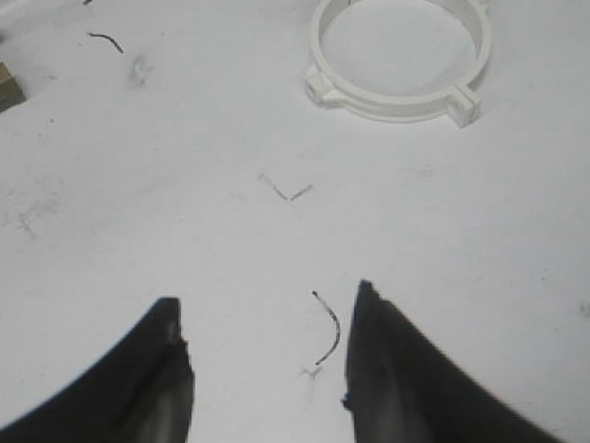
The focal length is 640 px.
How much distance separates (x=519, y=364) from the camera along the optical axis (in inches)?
13.66

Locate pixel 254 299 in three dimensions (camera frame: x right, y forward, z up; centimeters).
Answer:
(-2.3, 36.8, -4.4)

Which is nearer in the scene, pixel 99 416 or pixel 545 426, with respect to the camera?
pixel 99 416

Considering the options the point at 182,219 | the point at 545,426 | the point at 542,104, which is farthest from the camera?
the point at 542,104

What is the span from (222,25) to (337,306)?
22.9cm

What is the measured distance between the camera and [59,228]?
0.393 meters

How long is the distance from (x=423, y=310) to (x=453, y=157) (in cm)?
10.5

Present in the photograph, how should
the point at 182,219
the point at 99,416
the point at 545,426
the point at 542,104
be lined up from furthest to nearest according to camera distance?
the point at 542,104, the point at 182,219, the point at 545,426, the point at 99,416

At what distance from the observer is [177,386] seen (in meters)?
0.108

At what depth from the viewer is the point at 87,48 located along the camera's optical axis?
0.457m

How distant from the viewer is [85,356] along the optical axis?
35.7cm

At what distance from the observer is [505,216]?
0.386 m

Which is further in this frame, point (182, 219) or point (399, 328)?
point (182, 219)

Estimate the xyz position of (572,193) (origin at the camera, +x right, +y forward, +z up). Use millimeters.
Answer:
(167, 392, 17)

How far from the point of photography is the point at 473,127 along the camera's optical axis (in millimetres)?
415

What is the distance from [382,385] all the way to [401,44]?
38.2 centimetres

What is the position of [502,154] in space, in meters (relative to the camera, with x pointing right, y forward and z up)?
(0.130, 0.406, 0.042)

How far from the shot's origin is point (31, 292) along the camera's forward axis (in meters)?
0.375

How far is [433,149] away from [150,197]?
0.598 feet

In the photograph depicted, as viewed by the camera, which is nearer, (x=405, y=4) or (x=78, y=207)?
(x=78, y=207)

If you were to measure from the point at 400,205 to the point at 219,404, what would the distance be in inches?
6.20

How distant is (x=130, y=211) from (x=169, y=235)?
31 millimetres

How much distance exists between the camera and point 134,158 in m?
0.414
